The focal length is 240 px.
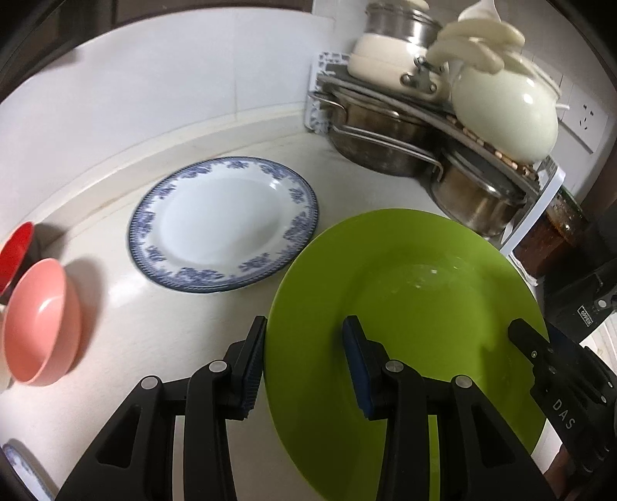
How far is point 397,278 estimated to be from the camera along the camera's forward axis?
0.154 m

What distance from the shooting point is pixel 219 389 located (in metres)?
0.070

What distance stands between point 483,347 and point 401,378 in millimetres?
119

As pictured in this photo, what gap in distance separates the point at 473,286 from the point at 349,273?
4.35 inches

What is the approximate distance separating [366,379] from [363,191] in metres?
0.274

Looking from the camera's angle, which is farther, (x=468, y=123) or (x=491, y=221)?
(x=491, y=221)

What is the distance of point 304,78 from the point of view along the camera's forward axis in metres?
0.324

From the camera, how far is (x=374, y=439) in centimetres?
9.0

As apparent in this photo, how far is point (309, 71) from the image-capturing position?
317mm

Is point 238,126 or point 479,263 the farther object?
point 238,126

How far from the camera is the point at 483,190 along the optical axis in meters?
0.230

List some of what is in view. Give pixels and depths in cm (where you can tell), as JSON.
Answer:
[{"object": "cream pot", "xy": [508, 111]}, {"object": "blue-patterned white plate", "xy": [223, 224], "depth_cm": 24.2}, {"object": "pink bowl", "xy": [37, 320]}, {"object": "red bowl", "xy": [15, 250]}, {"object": "green plate", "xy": [404, 289], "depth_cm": 15.2}]

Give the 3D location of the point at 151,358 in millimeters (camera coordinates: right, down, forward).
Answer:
(-124, 78, 149)

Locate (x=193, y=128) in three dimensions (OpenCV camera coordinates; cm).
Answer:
(-16.6, -19.7, 27.9)

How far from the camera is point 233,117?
0.309 m

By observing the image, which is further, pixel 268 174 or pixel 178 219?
pixel 268 174

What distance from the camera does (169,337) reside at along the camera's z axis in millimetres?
163

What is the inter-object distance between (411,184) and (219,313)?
0.330m
